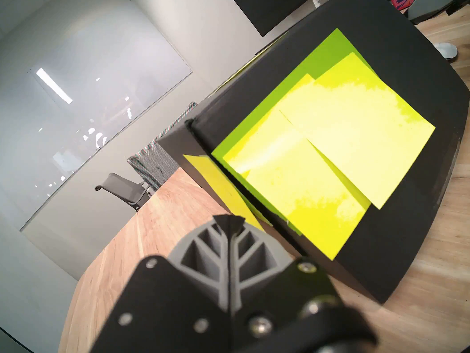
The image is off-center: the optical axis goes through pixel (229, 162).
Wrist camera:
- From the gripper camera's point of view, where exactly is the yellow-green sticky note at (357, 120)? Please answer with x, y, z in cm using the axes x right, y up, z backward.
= 7.4, 2.4, -12.1
